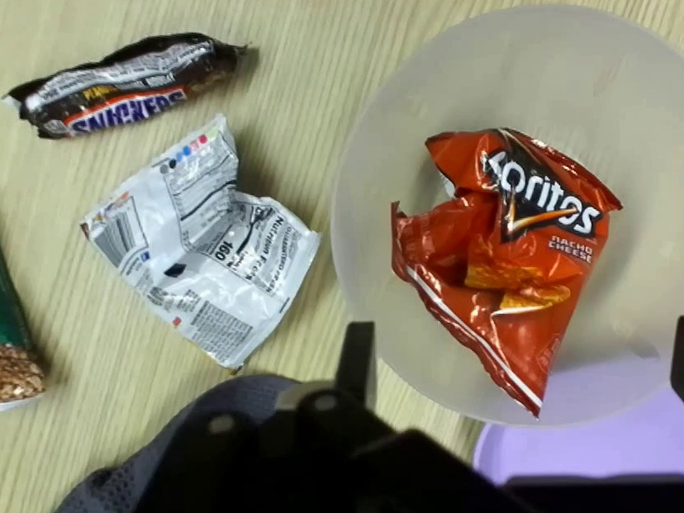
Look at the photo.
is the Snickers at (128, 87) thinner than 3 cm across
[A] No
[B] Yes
[A]
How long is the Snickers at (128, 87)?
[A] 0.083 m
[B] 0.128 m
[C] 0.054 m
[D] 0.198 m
[B]
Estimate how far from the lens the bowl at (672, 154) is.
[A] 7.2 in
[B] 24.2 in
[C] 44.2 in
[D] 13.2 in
[D]
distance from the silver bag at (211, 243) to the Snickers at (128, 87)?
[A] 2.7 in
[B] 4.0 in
[B]
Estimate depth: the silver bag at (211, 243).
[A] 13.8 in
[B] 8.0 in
[A]
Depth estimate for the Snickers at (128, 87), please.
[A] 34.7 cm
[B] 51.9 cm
[A]
